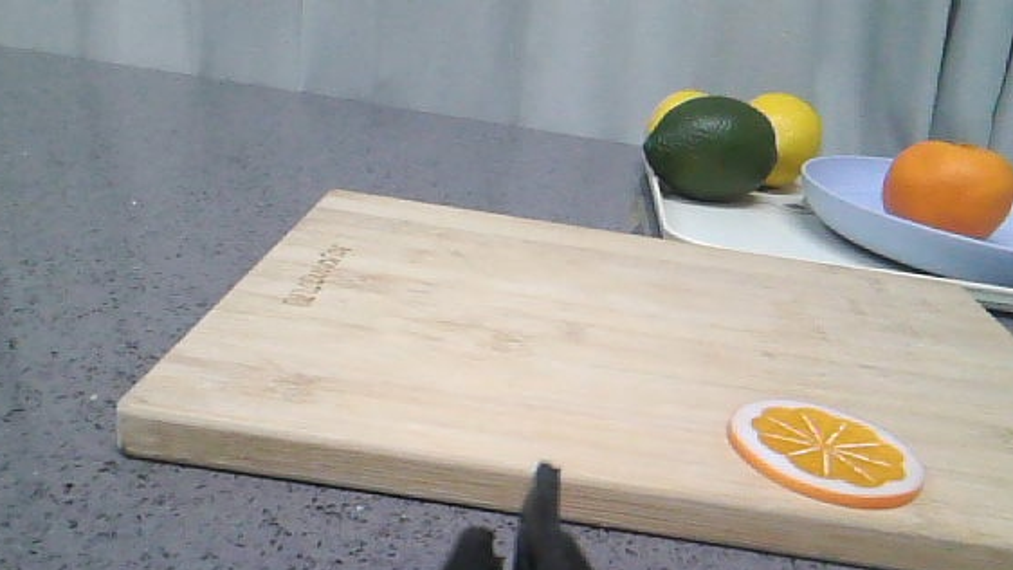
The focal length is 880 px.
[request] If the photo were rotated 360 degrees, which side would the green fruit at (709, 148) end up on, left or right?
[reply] Right
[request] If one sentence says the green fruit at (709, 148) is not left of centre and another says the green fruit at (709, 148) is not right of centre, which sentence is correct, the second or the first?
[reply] The first
